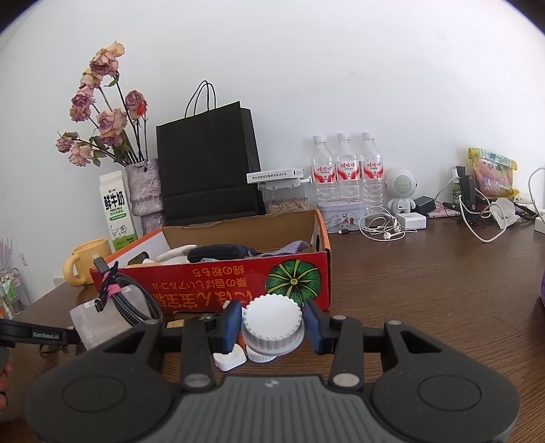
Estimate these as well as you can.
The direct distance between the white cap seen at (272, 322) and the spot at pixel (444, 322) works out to 20.1 cm.
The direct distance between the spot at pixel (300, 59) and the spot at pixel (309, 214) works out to 46.3 cm.
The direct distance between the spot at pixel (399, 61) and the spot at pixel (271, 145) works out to 46.0 cm.
